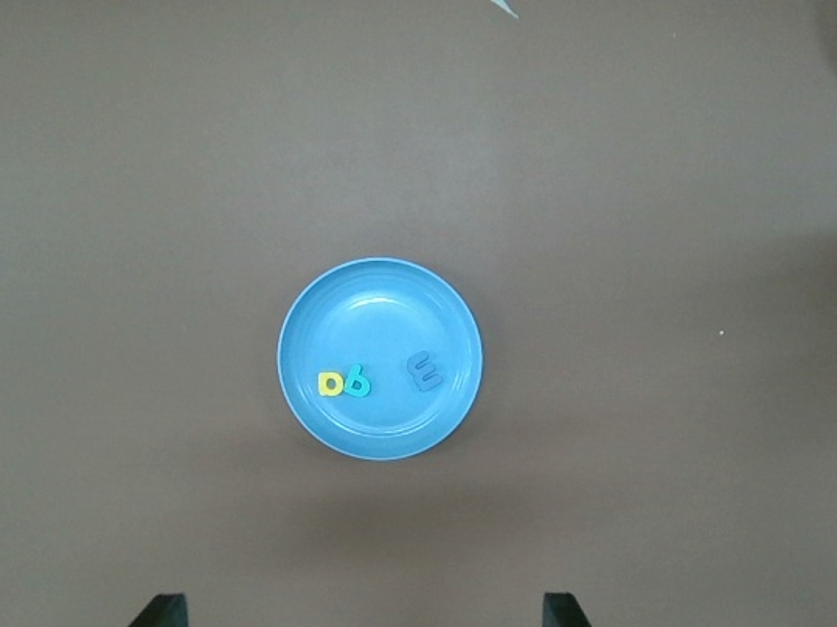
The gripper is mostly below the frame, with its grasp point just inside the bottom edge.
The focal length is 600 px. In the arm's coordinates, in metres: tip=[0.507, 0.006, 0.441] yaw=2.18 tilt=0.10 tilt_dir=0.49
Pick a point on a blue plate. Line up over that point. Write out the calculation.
Blue plate: pixel (378, 353)
Spot straight below the gripper: (400, 357)
Gap right in the picture ≈ -0.022 m
Gap up in the picture ≈ 0.005 m
Picture right, in the arm's axes = (cos(yaw), sin(yaw)) = (cos(2.18), sin(2.18)) = (-0.572, 0.820)
Picture up, in the arm's axes = (-sin(yaw), cos(yaw)) = (-0.820, -0.572)
Move = gap right · picture right + gap up · picture up = -0.022 · (-0.572, 0.820) + 0.005 · (-0.820, -0.572) = (0.008, -0.021) m
New position = tip + move = (0.507, 0.006) + (0.008, -0.021) = (0.515, -0.015) m
Length of the move = √(0.008² + (-0.021)²) = 0.022 m
Already lined up (within 0.02 m)? 0.022 ≥ 0.02, so no
